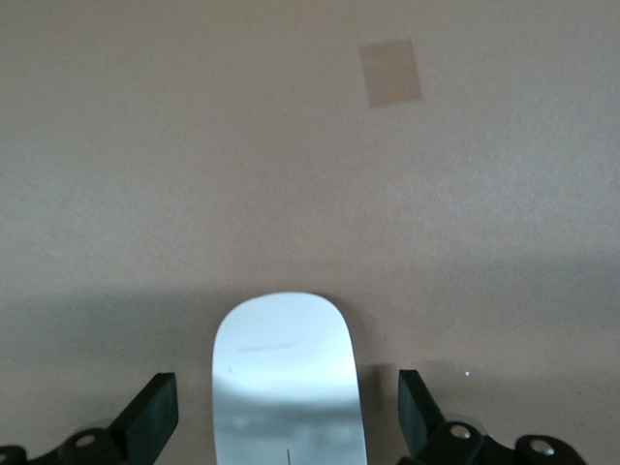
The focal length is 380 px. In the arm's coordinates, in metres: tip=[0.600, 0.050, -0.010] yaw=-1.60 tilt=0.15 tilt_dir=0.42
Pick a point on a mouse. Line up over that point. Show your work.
Mouse: at (287, 383)
Where the gripper would land: (289, 378)
Offset right in the image ≈ 0.002 m
Offset up in the image ≈ 0.004 m
Image right, in the arm's axes = (cos(yaw), sin(yaw)) = (cos(-1.60), sin(-1.60)) = (-0.029, -1.000)
Image up, in the arm's axes = (-sin(yaw), cos(yaw)) = (1.000, -0.029)
Move = offset right × image right + offset up × image up = 0.002 × (-0.029, -1.000) + 0.004 × (1.000, -0.029) = (0.004, -0.002) m
Target = tip + move = (0.600, 0.050) + (0.004, -0.002) = (0.604, 0.048) m
Distance to move = √(0.004² + (-0.002)²) = 0.004 m
Lined up to begin with (within 0.02 m)? 0.004 < 0.02, so yes
